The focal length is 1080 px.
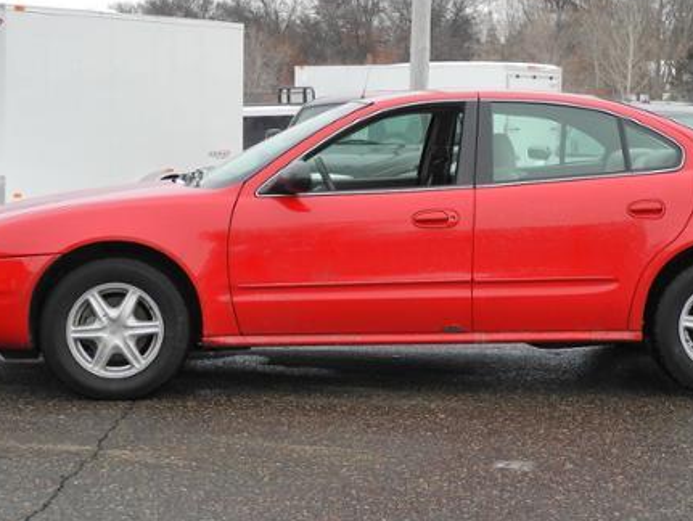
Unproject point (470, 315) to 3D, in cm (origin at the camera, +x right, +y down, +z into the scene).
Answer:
(60, 27, 526)

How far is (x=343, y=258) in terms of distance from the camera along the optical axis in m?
5.21

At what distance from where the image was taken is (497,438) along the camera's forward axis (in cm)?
477

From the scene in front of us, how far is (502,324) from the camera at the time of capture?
5284 millimetres

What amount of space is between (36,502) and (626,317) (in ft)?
9.46

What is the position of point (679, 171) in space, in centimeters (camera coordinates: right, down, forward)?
(166, -44, 532)

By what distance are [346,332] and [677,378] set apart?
1664mm

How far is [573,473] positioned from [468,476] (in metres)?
0.43

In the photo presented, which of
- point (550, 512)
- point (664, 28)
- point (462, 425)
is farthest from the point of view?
point (664, 28)

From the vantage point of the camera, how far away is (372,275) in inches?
205

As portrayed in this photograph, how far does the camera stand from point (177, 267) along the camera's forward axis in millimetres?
5331

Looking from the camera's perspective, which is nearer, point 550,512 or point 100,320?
point 550,512

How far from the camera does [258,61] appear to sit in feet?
200

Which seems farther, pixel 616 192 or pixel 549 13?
pixel 549 13

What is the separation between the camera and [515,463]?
442cm

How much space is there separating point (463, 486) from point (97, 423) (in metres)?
1.78

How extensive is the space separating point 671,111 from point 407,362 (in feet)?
25.5

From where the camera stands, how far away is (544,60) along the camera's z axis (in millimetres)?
59781

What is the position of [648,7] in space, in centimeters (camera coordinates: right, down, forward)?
(1586, -1328, 5564)

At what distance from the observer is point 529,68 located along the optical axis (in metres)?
22.2

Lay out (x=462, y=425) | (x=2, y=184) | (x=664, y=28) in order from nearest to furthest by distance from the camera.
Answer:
(x=462, y=425), (x=2, y=184), (x=664, y=28)

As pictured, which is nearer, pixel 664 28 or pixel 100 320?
pixel 100 320

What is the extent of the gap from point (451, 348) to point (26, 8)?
7.67 m
